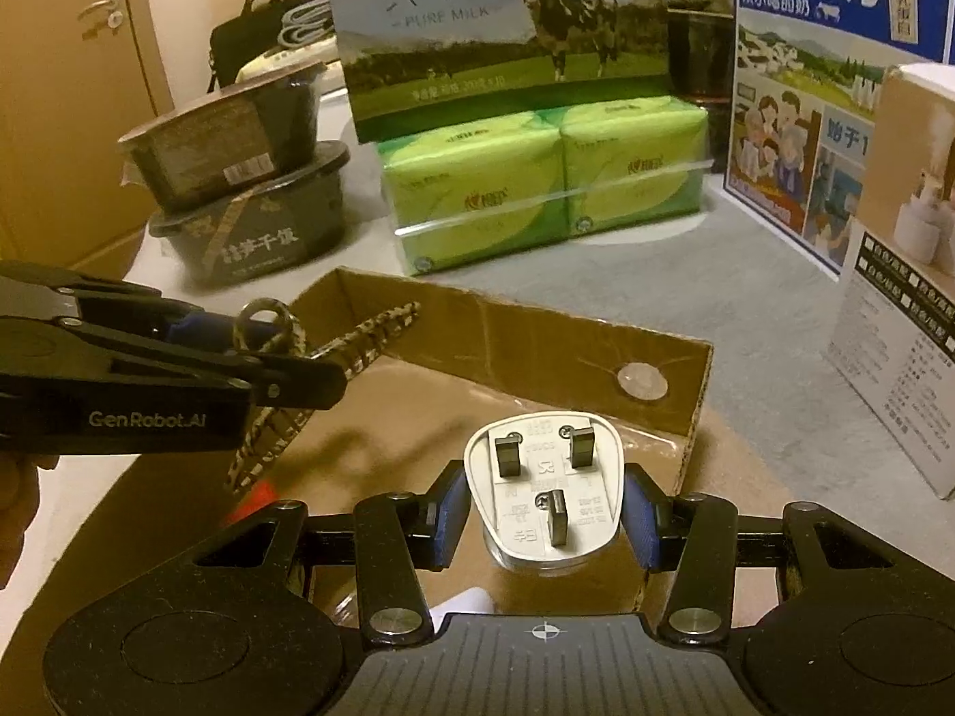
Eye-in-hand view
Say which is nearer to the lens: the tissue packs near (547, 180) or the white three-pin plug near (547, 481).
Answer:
The white three-pin plug.
